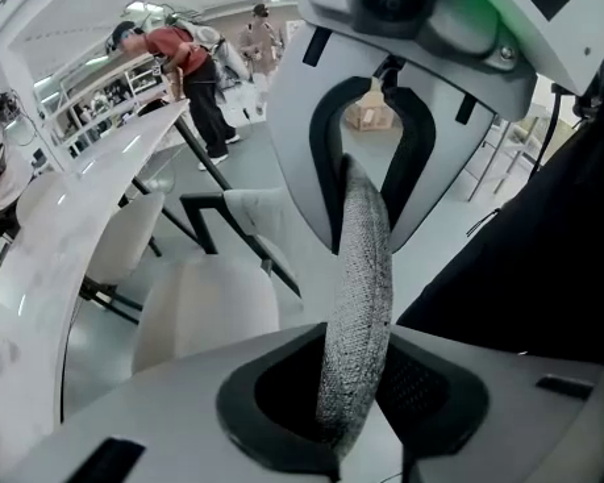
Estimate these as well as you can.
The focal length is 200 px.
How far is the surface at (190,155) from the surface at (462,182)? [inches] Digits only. 106.1
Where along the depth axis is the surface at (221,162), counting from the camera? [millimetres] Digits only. 1873
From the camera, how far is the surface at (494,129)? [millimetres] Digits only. 854
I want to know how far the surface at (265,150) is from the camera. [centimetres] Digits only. 190.1
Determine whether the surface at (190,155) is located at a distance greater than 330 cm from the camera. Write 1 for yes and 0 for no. 0
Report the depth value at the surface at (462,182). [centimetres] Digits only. 118.1
